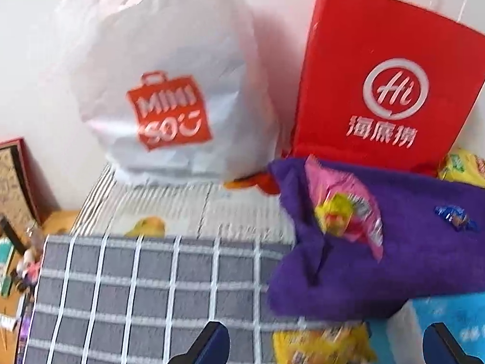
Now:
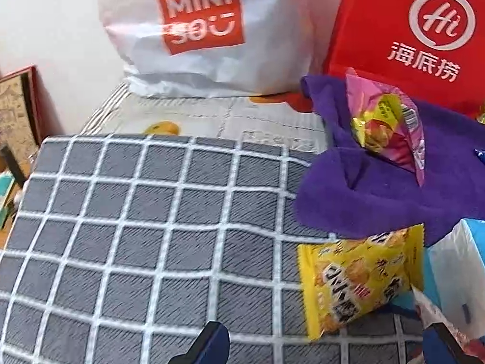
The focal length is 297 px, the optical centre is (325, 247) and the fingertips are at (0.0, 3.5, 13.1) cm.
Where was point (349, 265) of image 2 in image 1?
[310, 355]
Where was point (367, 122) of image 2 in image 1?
[326, 213]
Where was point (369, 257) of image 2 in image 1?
[324, 350]
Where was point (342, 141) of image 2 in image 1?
[303, 236]
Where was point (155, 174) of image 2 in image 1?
[150, 275]
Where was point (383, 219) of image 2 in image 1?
[344, 299]
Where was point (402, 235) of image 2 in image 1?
[348, 332]
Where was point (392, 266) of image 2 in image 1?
[344, 354]
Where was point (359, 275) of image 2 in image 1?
[317, 363]
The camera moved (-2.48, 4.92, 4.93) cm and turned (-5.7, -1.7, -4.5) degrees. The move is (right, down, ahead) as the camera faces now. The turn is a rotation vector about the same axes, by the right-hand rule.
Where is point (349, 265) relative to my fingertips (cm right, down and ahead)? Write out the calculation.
Same point in image 1: (310, 355)
Lens distortion: too large to triangulate
Depth ~ 17.8 cm
Right of the camera = (x - centre x) * depth / focal length = (349 - 325) * 17.8 / 297 = 1.4 cm
Down from the camera = (y - centre y) * depth / focal length = (265 - 247) * 17.8 / 297 = 1.1 cm
From the fingertips = (right, down, depth) - fingertips = (1.4, 1.1, 17.8) - (0.0, 3.5, 13.1) = (1.4, -2.4, 4.7) cm
If I closed now, would that point be between the fingertips? no
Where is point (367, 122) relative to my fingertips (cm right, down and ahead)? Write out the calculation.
Same point in image 1: (326, 213)
Lens distortion: too large to triangulate
Depth ~ 25.3 cm
Right of the camera ~ 3.8 cm
Down from the camera ~ -11.5 cm
From the fingertips = (right, down, depth) - fingertips = (3.8, -11.5, 25.3) - (0.0, 3.5, 13.1) = (3.8, -15.0, 12.2) cm
If I closed now, would that point be between the fingertips? no
